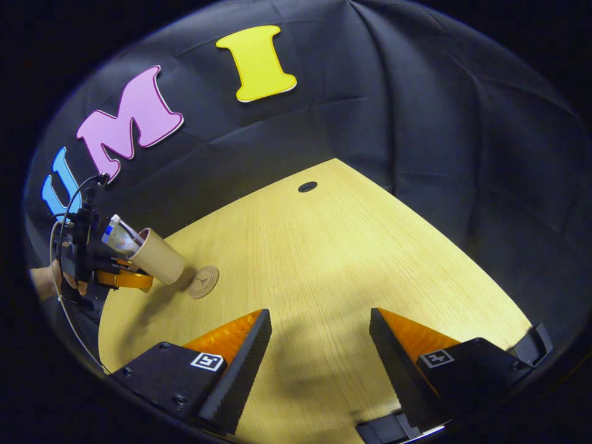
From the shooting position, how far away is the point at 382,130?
20.16 inches

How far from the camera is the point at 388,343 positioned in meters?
0.09

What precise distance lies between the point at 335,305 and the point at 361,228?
0.15 m

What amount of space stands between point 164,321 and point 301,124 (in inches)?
25.69

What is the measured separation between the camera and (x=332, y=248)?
0.31m

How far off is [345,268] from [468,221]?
1.771 ft

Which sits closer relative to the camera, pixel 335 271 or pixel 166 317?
pixel 335 271

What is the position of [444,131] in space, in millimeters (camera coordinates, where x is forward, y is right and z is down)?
(368, 393, -287)

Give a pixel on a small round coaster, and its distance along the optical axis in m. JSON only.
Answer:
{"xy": [203, 281], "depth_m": 0.352}

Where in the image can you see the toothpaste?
(116, 237)

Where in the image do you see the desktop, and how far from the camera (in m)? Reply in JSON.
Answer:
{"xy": [335, 259], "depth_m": 0.287}

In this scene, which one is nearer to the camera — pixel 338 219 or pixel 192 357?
pixel 192 357

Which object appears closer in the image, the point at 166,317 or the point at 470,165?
the point at 166,317

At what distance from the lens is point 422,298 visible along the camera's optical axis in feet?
0.59

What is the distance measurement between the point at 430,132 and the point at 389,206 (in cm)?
32.3

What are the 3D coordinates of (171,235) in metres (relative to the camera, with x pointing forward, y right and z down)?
(0.635, -0.469, 0.052)

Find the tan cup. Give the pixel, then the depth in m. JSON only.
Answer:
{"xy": [159, 256], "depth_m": 0.280}

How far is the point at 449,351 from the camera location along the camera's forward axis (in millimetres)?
52

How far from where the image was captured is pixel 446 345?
2.55 inches

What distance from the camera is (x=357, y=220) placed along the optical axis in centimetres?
33.8

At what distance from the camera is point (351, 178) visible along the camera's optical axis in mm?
467
